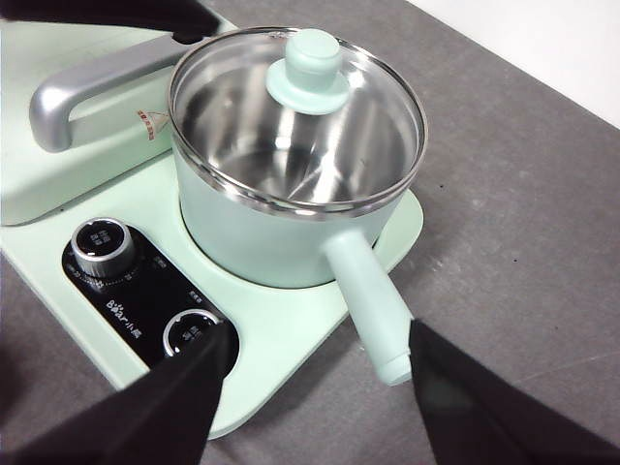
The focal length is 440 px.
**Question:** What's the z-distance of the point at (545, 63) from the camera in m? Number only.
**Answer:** 0.601

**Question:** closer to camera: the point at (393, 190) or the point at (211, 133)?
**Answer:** point at (393, 190)

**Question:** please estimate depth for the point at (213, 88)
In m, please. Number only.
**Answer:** 0.286

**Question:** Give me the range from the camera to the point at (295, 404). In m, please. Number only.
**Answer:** 0.305

